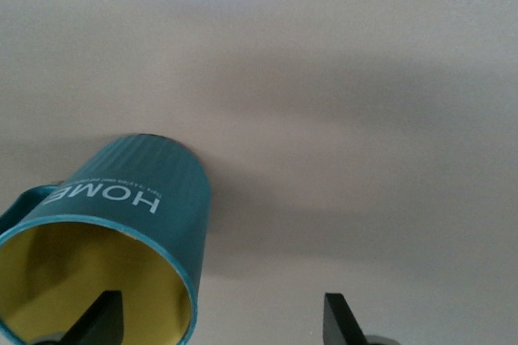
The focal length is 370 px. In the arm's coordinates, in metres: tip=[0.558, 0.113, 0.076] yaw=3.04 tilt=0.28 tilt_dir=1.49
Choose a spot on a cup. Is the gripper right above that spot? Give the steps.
Cup: pixel (139, 210)
Spot straight below the gripper: (231, 218)
Error right in the picture ≈ -0.031 m
Error up in the picture ≈ 0.049 m
Picture right, in the arm's axes = (cos(yaw), sin(yaw)) = (cos(3.04), sin(3.04)) = (-0.995, 0.101)
Picture up, in the arm's axes = (-sin(yaw), cos(yaw)) = (-0.101, -0.995)
Move = error right × picture right + error up × picture up = -0.031 × (-0.995, 0.101) + 0.049 × (-0.101, -0.995) = (0.026, -0.052) m
Target = tip + move = (0.558, 0.113) + (0.026, -0.052) = (0.584, 0.061) m
Distance to move = √(0.026² + (-0.052)²) = 0.058 m
Lined up (within 0.02 m)? 0.058 ≥ 0.02, so no
